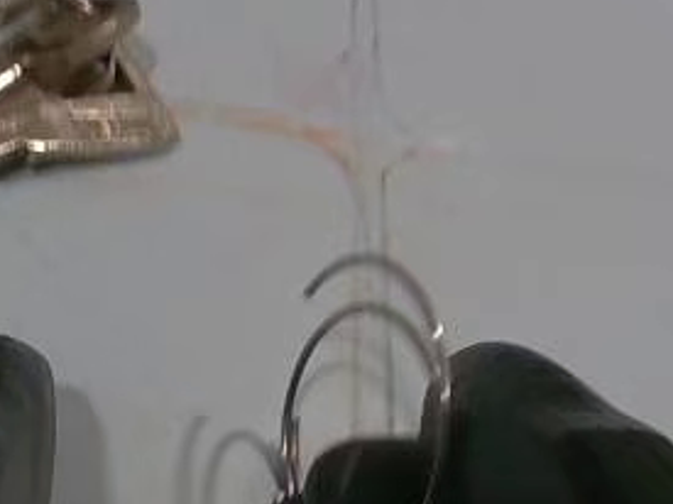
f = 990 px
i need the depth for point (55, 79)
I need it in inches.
The camera is separated from point (55, 79) by 5.6 inches.
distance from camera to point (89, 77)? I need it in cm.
The estimated depth of point (89, 77) from the camera is 14.5 centimetres.
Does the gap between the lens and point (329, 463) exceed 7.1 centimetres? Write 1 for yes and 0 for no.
1
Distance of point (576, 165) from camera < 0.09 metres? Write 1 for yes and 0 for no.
0
